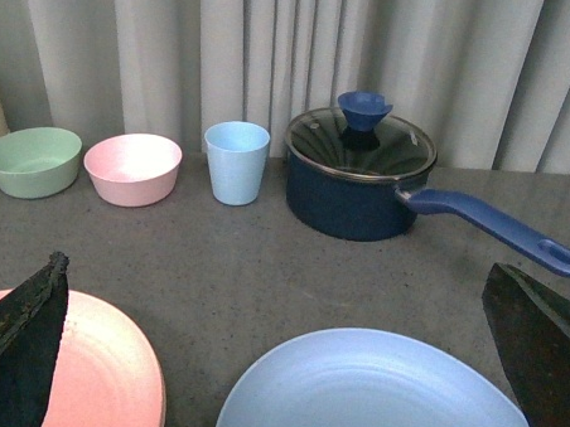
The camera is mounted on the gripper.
[request] If the camera turned away from the long handle by mistake, from which edge of the view would the long handle leave, left or right?
[reply] right
[request] Does a rightward nudge carry the long handle toward the centre or away from the centre of the image?
[reply] away from the centre
